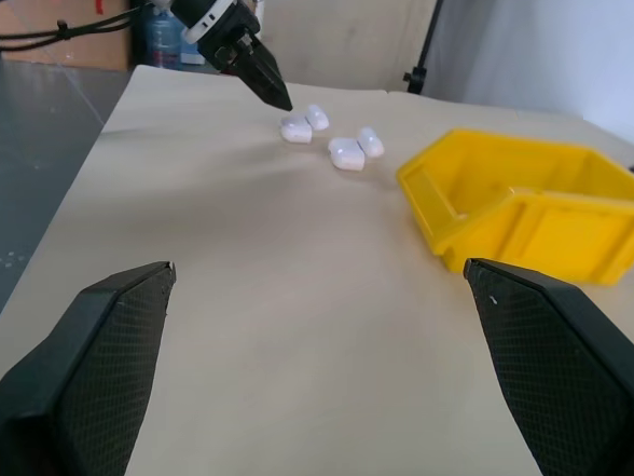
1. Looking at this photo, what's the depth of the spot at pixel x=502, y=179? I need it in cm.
About 42.7 cm.
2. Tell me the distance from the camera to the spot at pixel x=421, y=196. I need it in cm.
The camera is 37.4 cm from the spot at pixel x=421, y=196.
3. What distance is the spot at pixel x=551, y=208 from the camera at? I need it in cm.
The camera is 30.9 cm from the spot at pixel x=551, y=208.
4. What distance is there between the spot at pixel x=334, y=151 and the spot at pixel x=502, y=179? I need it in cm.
About 17.4 cm.
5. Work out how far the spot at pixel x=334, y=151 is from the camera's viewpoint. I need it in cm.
Maybe 46.8 cm.
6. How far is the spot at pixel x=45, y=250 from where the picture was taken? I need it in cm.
The spot at pixel x=45, y=250 sits about 28.6 cm away.
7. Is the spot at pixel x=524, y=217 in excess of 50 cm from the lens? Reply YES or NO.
NO.
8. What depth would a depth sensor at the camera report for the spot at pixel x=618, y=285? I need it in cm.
Approximately 34.9 cm.
